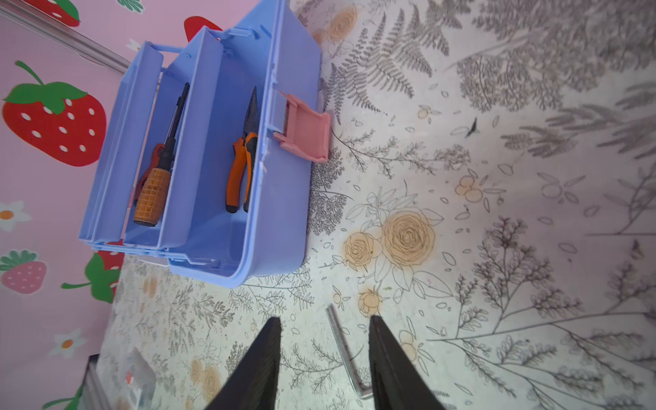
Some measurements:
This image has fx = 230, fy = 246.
What is the Euclidean distance from the gripper fingertips to the screwdriver @ (x=151, y=201), in cm?
26 cm
Compute the left/right, up/down and forward/back components of the move to the thin metal rod @ (x=363, y=392), in the hand frame. Answer in cm.
right by 3 cm, down by 10 cm, forward by 3 cm
Looking at this frame, should the TCP go left to align with the pink latch @ (x=304, y=140)? (yes/no)
yes
is the handle @ (x=235, y=175) on the gripper's right side
(yes/no)
no
Does the TCP fall short of the pink latch @ (x=304, y=140) after 30 cm along its heading? (yes/no)
no
How much more forward travel do the fingers need to be level with the handle @ (x=235, y=175), in cm?
23 cm
